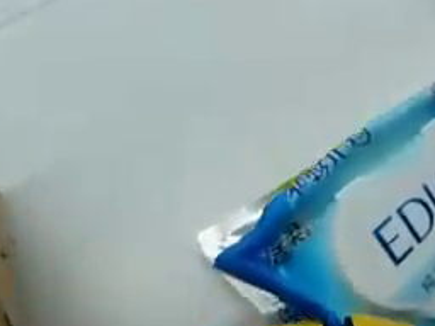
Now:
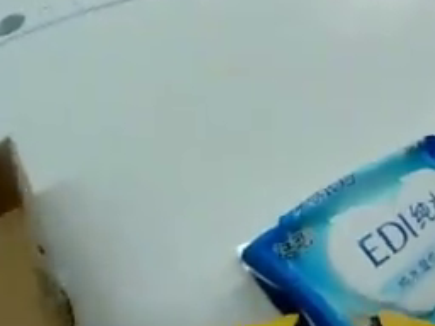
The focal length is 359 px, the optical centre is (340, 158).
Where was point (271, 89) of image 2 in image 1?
[241, 64]
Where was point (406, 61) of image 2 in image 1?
[383, 28]
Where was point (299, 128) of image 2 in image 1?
[272, 103]
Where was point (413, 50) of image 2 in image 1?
[390, 16]
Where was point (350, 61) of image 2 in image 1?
[324, 31]
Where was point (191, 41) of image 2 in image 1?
[158, 21]
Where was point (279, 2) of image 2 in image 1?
out of view
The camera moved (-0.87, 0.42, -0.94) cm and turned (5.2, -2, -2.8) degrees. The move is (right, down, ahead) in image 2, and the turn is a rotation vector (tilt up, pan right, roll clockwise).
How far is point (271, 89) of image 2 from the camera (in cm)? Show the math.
Same point in image 1: (241, 64)
Lens distortion: too large to triangulate
Depth ≈ 28.5 cm
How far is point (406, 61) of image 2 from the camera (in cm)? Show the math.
Same point in image 1: (383, 28)
Lens distortion: too large to triangulate
Depth ≈ 37.5 cm
